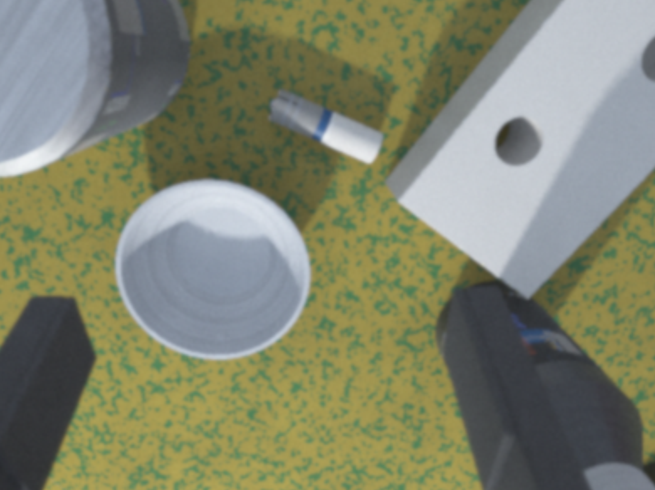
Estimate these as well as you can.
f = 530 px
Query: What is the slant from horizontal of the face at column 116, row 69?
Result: 89°.
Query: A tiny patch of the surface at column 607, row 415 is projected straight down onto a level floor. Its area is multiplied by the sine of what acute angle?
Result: 31°.
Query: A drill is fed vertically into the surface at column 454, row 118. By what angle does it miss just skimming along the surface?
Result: 1°.
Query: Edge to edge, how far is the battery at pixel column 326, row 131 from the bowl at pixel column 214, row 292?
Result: 0.032 m.
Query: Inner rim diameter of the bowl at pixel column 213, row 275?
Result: 0.081 m.
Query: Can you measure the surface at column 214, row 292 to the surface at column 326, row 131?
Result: 0.100 m.
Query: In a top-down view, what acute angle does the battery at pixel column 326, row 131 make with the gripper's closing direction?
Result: 24°.
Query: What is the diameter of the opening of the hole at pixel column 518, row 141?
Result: 0.020 m.
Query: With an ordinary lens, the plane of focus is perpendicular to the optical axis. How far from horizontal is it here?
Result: 20°.
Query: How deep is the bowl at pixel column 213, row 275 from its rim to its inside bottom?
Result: 0.029 m.
